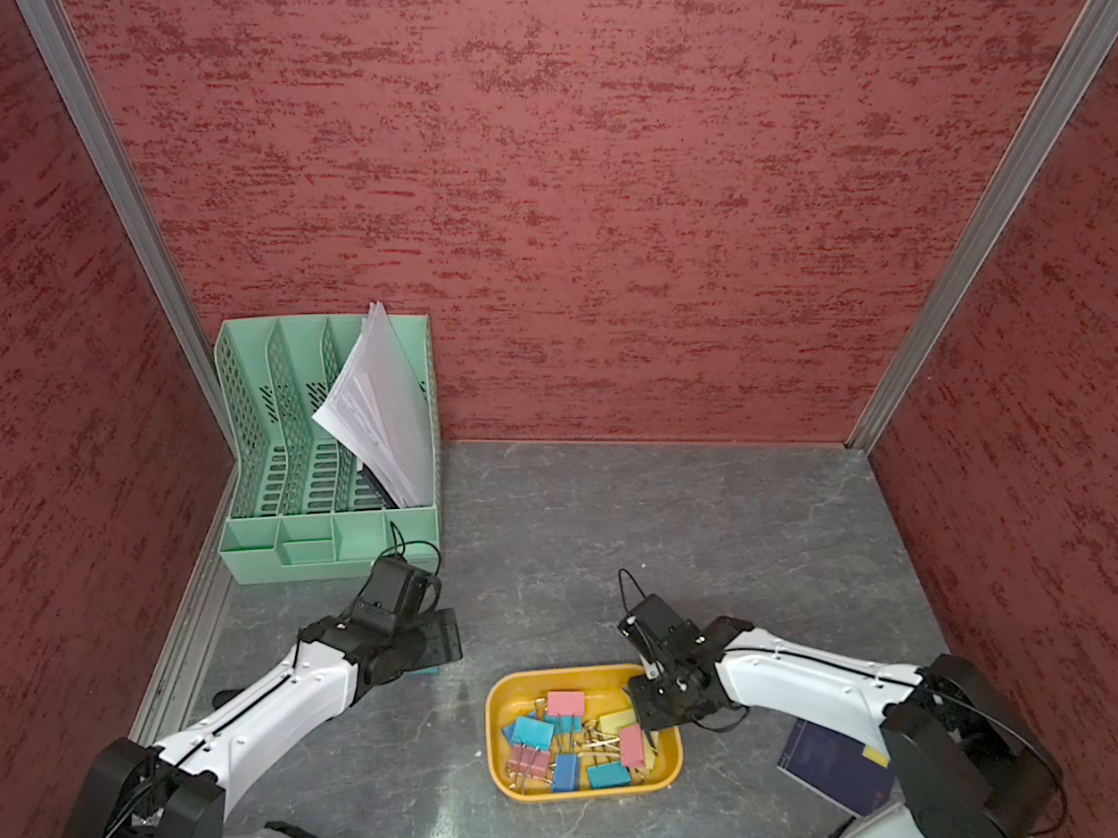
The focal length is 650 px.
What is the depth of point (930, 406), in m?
1.069
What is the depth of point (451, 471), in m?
1.192
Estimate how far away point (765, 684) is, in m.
0.592
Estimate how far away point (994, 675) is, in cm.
92.6
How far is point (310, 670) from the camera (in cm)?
56.9
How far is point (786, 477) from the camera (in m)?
1.189
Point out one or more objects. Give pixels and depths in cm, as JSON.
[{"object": "blue binder clip", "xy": [566, 767], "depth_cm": 83.5}, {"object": "yellow plastic storage box", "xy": [552, 731], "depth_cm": 83.8}, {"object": "white paper stack", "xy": [379, 407], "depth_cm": 95.8}, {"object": "green plastic file organizer", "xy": [333, 421], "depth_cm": 90.1}]
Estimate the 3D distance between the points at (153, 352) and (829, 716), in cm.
101.3
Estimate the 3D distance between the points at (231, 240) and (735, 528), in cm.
92.4
